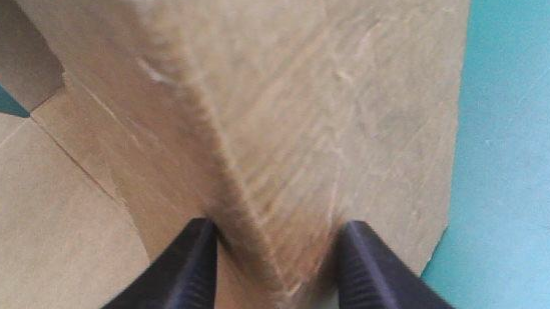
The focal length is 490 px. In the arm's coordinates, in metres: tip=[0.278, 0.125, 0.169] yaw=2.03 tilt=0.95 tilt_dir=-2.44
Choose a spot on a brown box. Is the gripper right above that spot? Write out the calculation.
Brown box: pixel (306, 60)
Spot straight below the gripper: (278, 255)
Gap right in the picture: about 0.020 m
Gap up in the picture: about 0.019 m
Picture right, in the arm's axes = (cos(yaw), sin(yaw)) = (cos(2.03), sin(2.03)) = (-0.443, 0.896)
Picture up, in the arm's axes = (-sin(yaw), cos(yaw)) = (-0.896, -0.443)
Move = gap right * picture right + gap up * picture up = 0.020 * (-0.443, 0.896) + 0.019 * (-0.896, -0.443) = (-0.026, 0.010) m
Goal = tip + move = (0.278, 0.125) + (-0.026, 0.010) = (0.252, 0.135) m
Length of the move = sqrt((-0.026)^2 + 0.010^2) = 0.028 m
Lined up (within 0.02 m)? 0.028 >= 0.02, so no
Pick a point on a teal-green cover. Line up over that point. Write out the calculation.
Teal-green cover: pixel (535, 160)
Spot straight below the gripper: (278, 255)
Gap right in the picture: about 0.086 m
Gap up in the picture: about 0.069 m
Picture right, in the arm's axes = (cos(yaw), sin(yaw)) = (cos(2.03), sin(2.03)) = (-0.443, 0.896)
Picture up, in the arm's axes = (-sin(yaw), cos(yaw)) = (-0.896, -0.443)
Move = gap right * picture right + gap up * picture up = 0.086 * (-0.443, 0.896) + 0.069 * (-0.896, -0.443) = (-0.100, 0.046) m
Goal = tip + move = (0.278, 0.125) + (-0.100, 0.046) = (0.178, 0.171) m
Length of the move = sqrt((-0.100)^2 + 0.046^2) = 0.110 m
Lined up before moving (within 0.02 m)? 0.110 >= 0.02, so no
